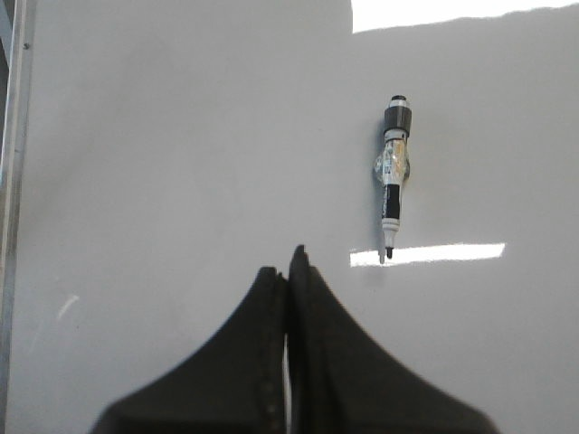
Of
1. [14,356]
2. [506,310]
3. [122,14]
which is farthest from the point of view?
[122,14]

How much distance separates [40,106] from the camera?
0.429 metres

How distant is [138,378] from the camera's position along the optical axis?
0.362m

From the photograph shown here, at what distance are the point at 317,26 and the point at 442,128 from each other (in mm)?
151

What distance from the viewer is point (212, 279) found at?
376 millimetres

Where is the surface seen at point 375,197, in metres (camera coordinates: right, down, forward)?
(0.074, 0.001, 0.381)

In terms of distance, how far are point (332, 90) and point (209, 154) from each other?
0.415ft

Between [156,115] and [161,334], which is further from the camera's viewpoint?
[156,115]

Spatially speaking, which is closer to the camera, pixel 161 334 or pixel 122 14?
pixel 161 334

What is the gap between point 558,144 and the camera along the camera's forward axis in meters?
0.377

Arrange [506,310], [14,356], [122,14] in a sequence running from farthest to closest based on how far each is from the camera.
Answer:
[122,14]
[14,356]
[506,310]

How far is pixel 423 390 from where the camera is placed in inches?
2.62

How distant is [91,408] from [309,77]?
33.6 centimetres

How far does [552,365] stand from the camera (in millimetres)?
339

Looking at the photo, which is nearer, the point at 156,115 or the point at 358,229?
the point at 358,229

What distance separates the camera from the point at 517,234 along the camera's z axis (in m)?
0.363

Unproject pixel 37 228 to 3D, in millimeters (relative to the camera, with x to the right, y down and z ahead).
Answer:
(-226, 28, 400)

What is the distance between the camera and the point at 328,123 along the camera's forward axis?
15.74 inches

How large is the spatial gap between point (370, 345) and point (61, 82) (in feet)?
1.460

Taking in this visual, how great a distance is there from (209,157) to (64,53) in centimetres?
18.6

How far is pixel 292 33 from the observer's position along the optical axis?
423 millimetres

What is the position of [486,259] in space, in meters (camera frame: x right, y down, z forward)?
(0.158, 0.051, 0.361)

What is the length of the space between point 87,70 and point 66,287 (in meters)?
0.206
